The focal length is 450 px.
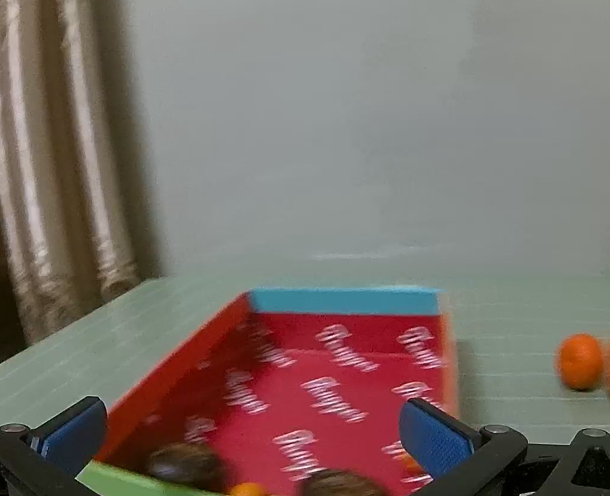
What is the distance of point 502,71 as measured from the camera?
1.636 ft

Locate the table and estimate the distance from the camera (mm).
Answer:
(545, 414), 256 mm

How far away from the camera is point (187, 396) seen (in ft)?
0.90

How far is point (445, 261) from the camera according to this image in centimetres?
58.0

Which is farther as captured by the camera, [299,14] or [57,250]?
[57,250]

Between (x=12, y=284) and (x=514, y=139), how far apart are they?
2.691ft

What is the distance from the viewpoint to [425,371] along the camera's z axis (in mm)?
327

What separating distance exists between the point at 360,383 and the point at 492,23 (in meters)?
0.47

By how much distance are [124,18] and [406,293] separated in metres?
0.66

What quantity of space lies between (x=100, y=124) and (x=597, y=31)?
2.406 ft

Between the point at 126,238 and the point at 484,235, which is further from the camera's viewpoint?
the point at 126,238

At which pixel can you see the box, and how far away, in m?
(297, 389), 0.321 m

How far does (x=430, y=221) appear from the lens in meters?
0.58

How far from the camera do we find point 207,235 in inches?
27.47

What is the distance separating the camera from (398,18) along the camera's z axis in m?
0.53

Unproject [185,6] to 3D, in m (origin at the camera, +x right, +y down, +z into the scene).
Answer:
(-0.175, -0.386, 0.617)

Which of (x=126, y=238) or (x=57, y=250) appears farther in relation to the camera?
(x=126, y=238)

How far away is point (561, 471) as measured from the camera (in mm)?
70

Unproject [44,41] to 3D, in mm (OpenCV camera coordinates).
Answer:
(-410, -352, 587)
